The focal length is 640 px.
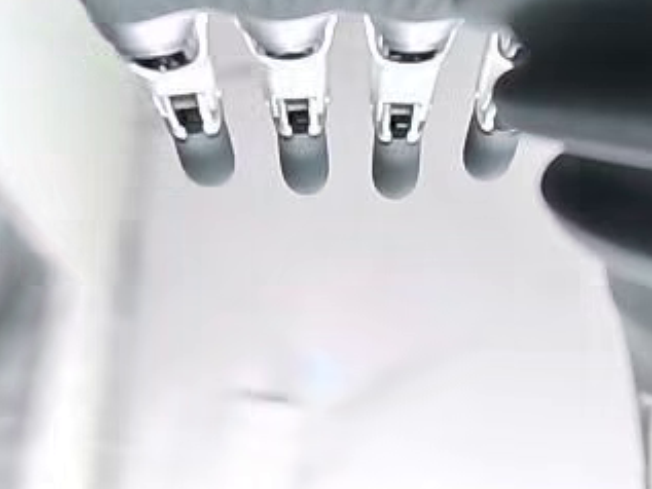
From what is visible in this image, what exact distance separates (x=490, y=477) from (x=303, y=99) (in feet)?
2.454

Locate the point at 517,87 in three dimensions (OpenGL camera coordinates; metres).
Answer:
(0.021, 0.017, -0.068)

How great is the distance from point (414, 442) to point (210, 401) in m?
0.258

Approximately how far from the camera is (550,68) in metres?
0.065

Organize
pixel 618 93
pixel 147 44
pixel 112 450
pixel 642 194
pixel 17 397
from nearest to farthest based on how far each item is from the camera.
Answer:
pixel 618 93 < pixel 642 194 < pixel 147 44 < pixel 17 397 < pixel 112 450

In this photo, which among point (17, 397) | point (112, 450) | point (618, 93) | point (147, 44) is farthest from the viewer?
point (112, 450)

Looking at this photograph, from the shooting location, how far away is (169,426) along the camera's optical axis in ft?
2.440

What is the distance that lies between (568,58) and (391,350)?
74.4cm

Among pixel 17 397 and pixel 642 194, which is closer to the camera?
pixel 642 194

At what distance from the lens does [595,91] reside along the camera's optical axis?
2.40 inches

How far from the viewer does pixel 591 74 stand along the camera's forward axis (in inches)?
2.40

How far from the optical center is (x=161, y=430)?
0.742m

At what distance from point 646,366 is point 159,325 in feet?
2.124

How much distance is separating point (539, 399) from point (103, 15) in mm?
825

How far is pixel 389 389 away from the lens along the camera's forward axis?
2.585 feet

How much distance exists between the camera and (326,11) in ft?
0.288

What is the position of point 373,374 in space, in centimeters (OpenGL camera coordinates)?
(6.0, -16.3, -78.5)

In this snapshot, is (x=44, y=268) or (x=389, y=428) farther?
(x=389, y=428)

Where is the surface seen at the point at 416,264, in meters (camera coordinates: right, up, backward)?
(0.116, -0.024, -0.796)

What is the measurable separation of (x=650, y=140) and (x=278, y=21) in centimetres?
5.4

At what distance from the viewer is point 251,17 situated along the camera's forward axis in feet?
0.293

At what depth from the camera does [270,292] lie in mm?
767

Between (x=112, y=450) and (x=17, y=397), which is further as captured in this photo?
(x=112, y=450)
